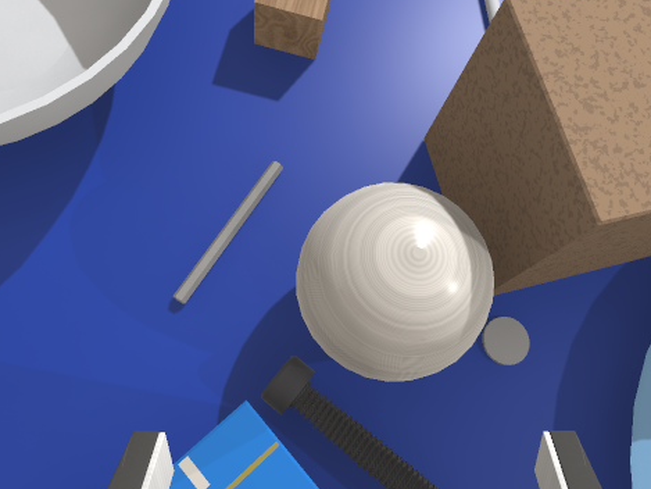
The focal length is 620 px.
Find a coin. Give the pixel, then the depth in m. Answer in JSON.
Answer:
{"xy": [505, 341], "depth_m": 0.243}

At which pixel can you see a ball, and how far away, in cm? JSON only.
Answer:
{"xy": [394, 282], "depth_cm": 17.9}

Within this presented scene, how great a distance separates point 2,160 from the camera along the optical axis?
0.800ft

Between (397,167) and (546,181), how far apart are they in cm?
9.1

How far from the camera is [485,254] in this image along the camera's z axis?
196 mm

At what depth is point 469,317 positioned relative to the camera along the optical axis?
0.188 metres

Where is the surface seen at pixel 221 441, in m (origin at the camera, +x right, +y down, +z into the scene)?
(-0.027, 0.051, 0.166)

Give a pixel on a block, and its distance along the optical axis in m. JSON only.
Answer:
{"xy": [293, 4], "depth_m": 0.247}

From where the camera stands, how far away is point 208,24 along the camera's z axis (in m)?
0.272

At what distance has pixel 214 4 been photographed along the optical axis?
27.6 cm

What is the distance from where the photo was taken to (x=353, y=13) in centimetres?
28.3

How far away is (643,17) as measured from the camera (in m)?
0.182

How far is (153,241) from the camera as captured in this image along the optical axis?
241 millimetres

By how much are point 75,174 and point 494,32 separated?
165mm

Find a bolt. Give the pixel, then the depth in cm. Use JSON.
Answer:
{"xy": [361, 446], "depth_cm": 21.6}

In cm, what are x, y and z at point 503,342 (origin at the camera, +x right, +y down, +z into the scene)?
(7.0, 3.8, 24.3)
